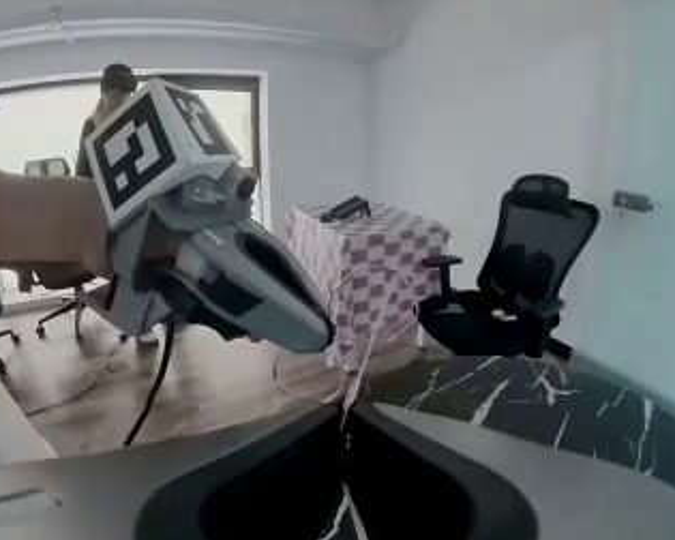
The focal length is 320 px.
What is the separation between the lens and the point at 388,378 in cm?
65.8

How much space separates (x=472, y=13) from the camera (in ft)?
5.506

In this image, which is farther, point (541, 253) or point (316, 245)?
point (316, 245)

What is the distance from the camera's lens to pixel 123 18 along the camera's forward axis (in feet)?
5.095

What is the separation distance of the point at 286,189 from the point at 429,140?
1.372m

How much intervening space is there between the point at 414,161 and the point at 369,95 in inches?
38.69

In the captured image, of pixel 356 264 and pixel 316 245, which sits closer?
pixel 356 264

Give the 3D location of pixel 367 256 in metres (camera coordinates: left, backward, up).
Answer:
(-0.141, -1.508, 0.065)

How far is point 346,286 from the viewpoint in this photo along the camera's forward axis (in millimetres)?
1515

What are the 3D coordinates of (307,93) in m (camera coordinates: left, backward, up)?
(0.287, -2.697, 1.614)

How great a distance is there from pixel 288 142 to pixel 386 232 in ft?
5.731

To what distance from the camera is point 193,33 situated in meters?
1.998

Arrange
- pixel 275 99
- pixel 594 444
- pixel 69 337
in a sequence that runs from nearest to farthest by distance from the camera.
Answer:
pixel 594 444
pixel 69 337
pixel 275 99

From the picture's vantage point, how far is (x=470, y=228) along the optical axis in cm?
208.3

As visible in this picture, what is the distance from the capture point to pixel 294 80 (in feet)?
8.580

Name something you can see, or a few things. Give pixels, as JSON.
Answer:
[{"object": "fine wire", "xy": [356, 386]}]

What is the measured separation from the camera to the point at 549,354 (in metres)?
1.667

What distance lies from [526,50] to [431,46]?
0.850 metres
